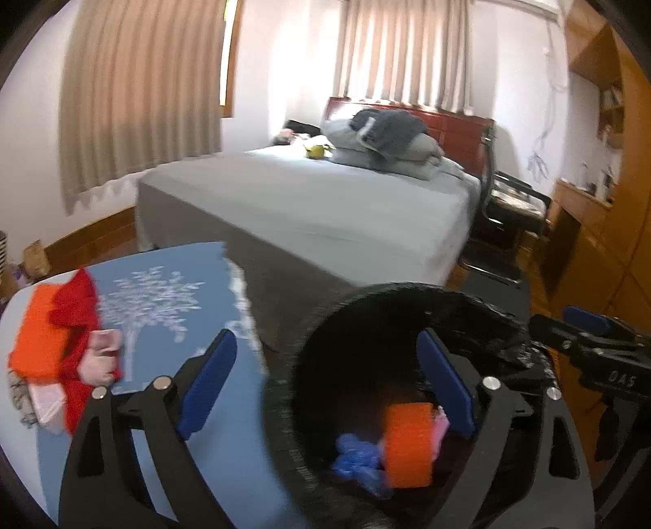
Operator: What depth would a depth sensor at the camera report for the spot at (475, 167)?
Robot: About 1.80 m.
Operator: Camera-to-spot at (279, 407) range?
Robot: About 0.18 m.
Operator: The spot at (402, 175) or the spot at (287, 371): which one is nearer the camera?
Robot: The spot at (287, 371).
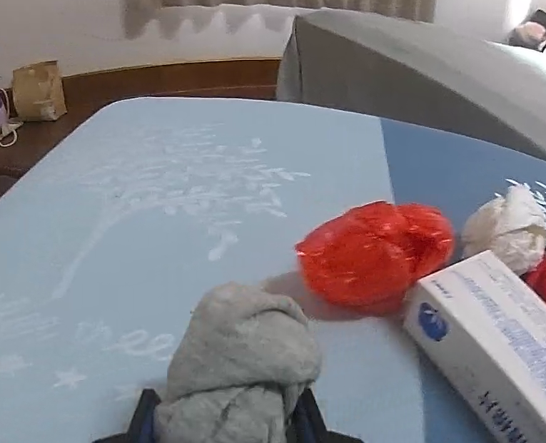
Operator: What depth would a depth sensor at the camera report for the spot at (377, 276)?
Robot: About 0.18 m.
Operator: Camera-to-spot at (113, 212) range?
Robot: About 0.26 m.
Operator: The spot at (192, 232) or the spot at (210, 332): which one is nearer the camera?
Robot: The spot at (210, 332).
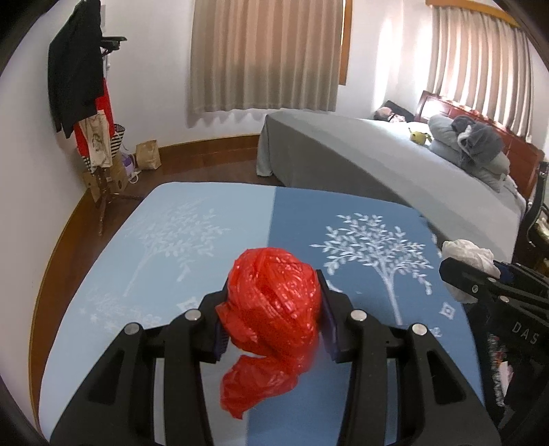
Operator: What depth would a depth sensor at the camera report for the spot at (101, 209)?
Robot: About 1.01 m.
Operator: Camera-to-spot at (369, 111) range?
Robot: About 2.37 m.
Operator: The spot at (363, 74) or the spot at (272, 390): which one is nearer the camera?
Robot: The spot at (272, 390).
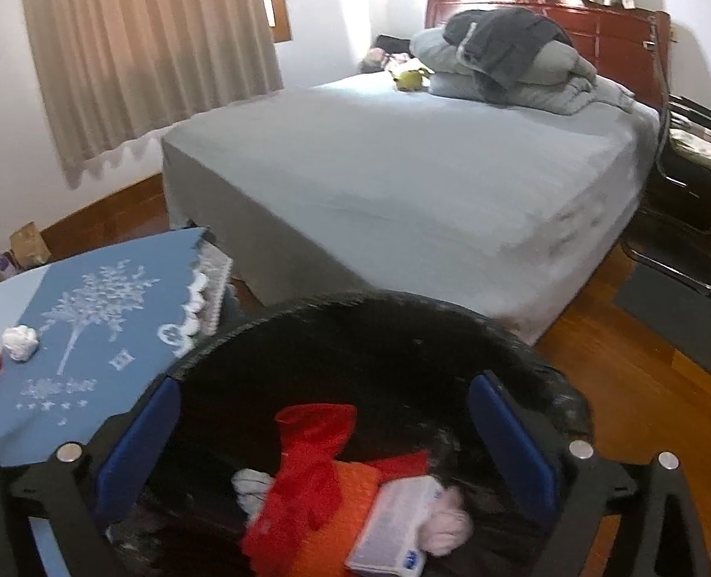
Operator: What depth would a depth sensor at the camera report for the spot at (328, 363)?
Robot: About 0.34 m.
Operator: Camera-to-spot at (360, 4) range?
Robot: About 2.30 m.
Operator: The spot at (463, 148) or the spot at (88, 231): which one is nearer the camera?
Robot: The spot at (463, 148).
